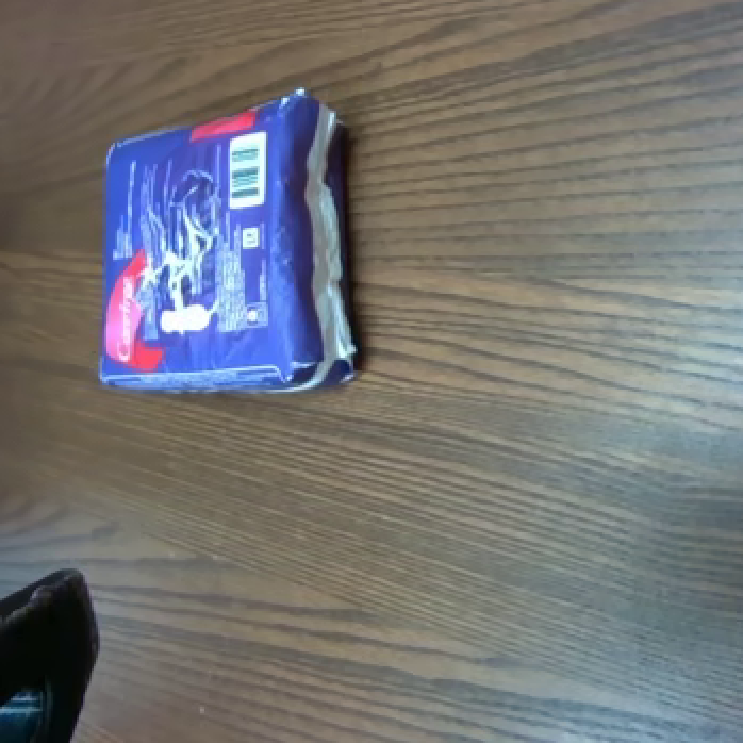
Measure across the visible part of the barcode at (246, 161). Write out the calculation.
Real span ≈ 3.3 cm
Endpoints: (246, 135), (246, 207)
Apparent span = 207 - 135 = 72 px
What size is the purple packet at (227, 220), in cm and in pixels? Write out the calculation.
Real span ≈ 12.2 cm
Endpoints: (227, 118), (227, 388)
Apparent span = 388 - 118 = 270 px
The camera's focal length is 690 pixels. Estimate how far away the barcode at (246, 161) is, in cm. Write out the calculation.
Distance from the camera = focal length × real span / apparent span = 690 × 3.3 / 72 = 31.6 cm
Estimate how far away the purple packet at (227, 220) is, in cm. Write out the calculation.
Distance from the camera = focal length × real span / apparent span = 690 × 12.2 / 270 = 31.2 cm
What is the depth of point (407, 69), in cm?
33.6
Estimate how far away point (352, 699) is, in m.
0.330
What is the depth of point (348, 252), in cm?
34.6
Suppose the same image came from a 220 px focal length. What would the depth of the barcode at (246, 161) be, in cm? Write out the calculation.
Distance from the camera = focal length × real span / apparent span = 220 × 3.3 / 72 = 10.1 cm
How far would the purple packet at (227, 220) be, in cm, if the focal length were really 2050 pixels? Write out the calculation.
Distance from the camera = focal length × real span / apparent span = 2050 × 12.2 / 270 = 92.6 cm
